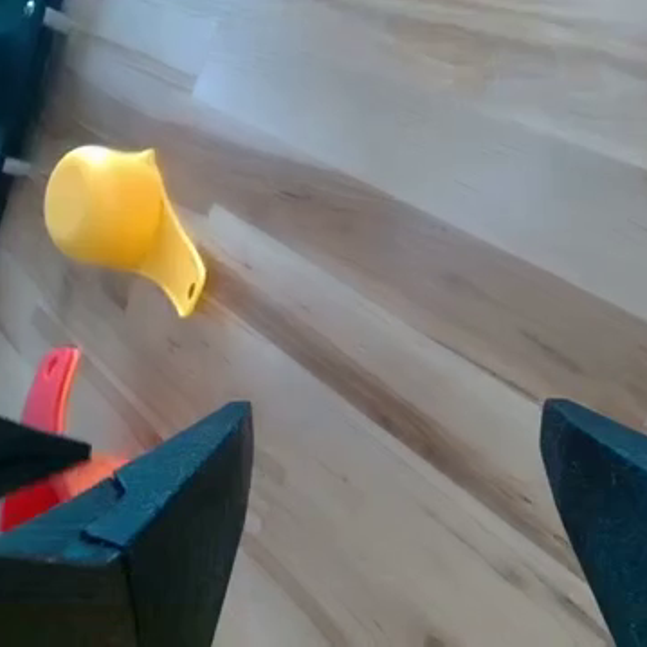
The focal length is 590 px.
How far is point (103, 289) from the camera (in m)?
0.369
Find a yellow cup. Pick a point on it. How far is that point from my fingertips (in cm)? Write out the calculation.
Where the fingertips would meet: at (404, 422), depth ≈ 10.9 cm
Yellow cup: at (110, 217), depth ≈ 31.8 cm
Forward = object depth - fingertip depth = 31.8 - 10.9 = 20.9 cm
Right of the fingertips ≈ -14.0 cm
Down from the fingertips ≈ -7.6 cm
Total distance = sqrt(forward^2 + right^2 + down^2) = sqrt(20.9^2 + (-14.0)^2 + (-7.6)^2) = 26.3 cm
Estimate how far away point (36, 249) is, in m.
0.418
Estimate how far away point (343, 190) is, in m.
0.264
